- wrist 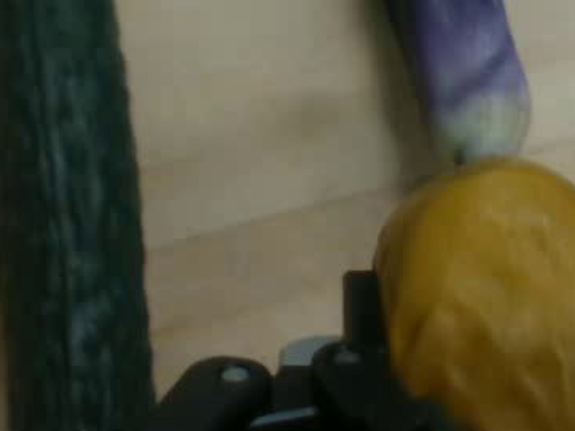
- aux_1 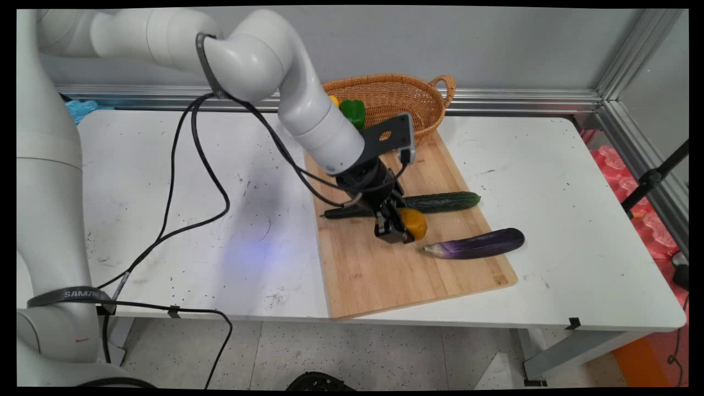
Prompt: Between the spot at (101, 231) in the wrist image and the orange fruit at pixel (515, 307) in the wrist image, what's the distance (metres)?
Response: Roughly 0.129 m.

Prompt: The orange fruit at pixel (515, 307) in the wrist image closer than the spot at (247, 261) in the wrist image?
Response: Yes.

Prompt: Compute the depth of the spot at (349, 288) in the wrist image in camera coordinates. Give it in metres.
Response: Roughly 0.163 m.

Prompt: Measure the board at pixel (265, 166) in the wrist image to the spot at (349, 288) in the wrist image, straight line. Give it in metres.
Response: Roughly 0.117 m.

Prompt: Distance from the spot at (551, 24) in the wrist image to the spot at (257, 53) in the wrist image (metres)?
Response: Roughly 0.089 m.

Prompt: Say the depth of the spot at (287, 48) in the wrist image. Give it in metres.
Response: Roughly 0.285 m.

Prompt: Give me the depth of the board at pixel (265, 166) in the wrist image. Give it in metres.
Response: Roughly 0.276 m.

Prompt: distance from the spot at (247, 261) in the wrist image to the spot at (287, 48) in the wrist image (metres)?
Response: Roughly 0.066 m.

